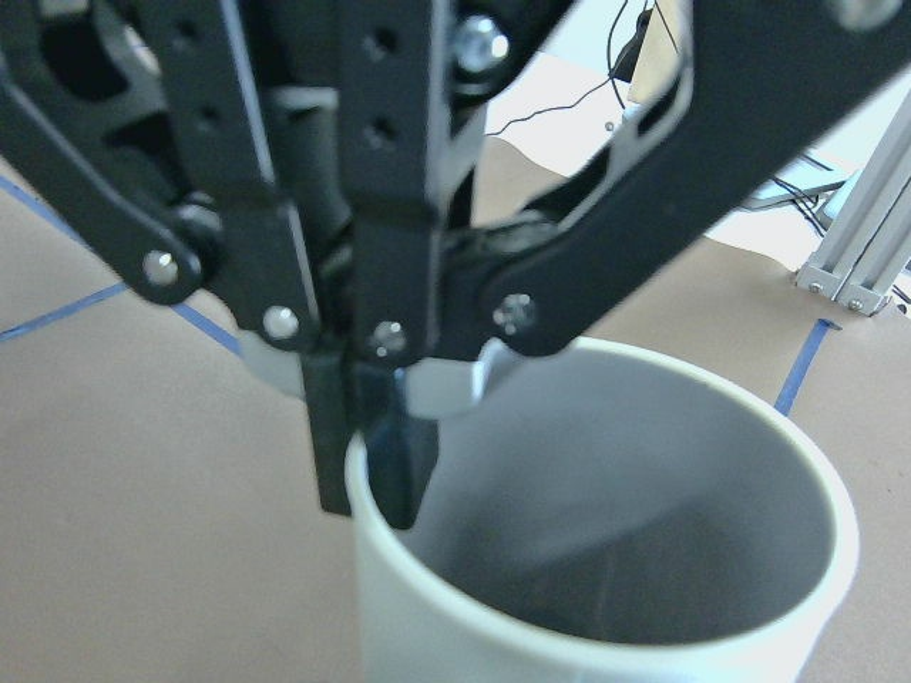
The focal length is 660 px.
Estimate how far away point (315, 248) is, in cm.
10.3
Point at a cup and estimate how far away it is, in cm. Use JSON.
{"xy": [628, 522], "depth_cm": 16.5}
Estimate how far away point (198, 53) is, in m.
0.082
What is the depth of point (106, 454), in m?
0.345
